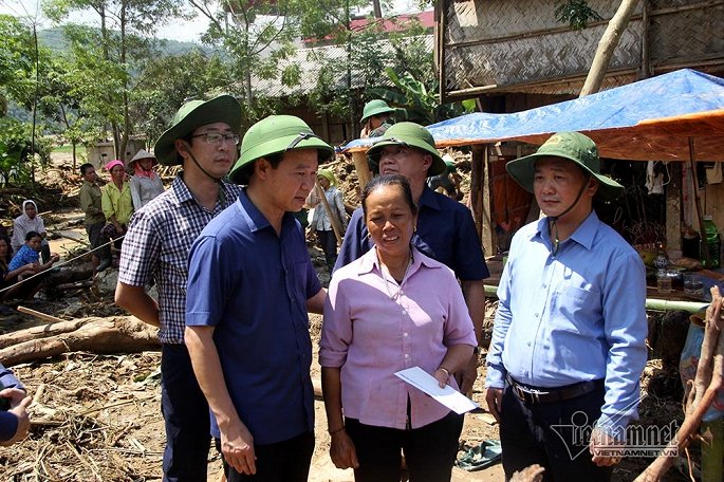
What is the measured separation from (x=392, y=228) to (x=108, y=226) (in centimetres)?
796

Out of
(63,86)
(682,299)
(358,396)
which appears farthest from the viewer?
(63,86)

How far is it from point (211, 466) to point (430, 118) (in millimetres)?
9132

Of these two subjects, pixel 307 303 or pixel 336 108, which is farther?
pixel 336 108

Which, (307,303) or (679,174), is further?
(679,174)

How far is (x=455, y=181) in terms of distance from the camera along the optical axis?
13406 millimetres

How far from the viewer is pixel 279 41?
21.1 m

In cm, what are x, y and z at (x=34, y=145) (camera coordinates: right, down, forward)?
(-1114, -325, 2052)

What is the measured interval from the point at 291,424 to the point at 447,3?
7.82 metres

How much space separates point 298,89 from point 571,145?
1910 centimetres

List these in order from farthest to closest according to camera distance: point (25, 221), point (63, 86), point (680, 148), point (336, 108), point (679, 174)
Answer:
point (63, 86), point (336, 108), point (25, 221), point (679, 174), point (680, 148)

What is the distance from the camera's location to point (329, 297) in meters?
2.23

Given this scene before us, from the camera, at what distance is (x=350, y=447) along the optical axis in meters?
2.21

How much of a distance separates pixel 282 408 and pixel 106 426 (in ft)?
10.0

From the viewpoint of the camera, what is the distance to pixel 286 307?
79.4 inches

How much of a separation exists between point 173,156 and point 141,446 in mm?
2382

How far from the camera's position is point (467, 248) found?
2.73 m

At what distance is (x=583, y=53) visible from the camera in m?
7.72

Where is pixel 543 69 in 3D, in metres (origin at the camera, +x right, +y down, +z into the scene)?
(2.42, -2.28, 8.02)

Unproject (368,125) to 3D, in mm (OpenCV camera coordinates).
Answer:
(78, -1423, 7418)

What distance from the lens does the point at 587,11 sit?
6.98 metres

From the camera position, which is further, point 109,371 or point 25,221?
point 25,221

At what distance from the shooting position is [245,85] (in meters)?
20.5
